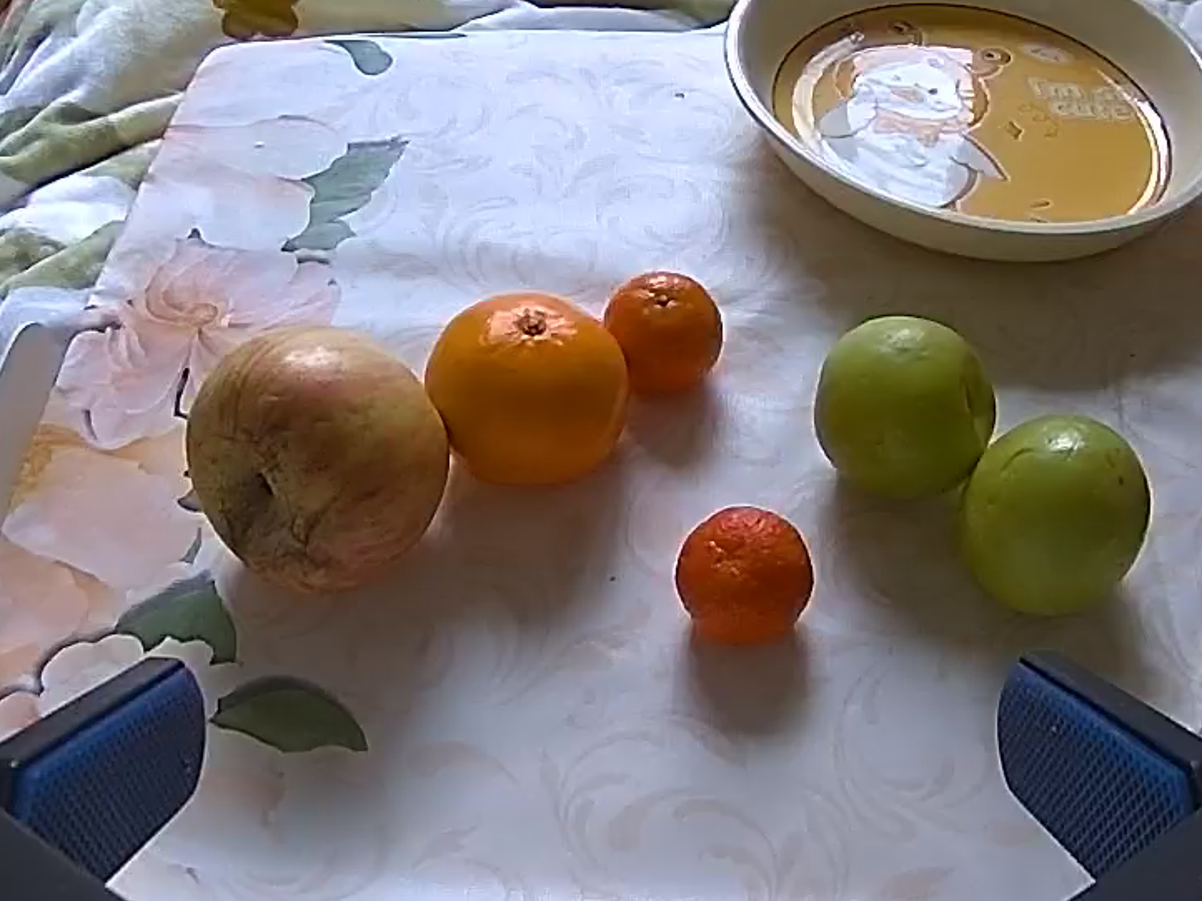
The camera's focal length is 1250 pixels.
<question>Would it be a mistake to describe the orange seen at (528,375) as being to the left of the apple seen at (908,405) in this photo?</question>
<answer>no</answer>
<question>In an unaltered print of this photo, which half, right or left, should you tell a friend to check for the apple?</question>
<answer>right</answer>
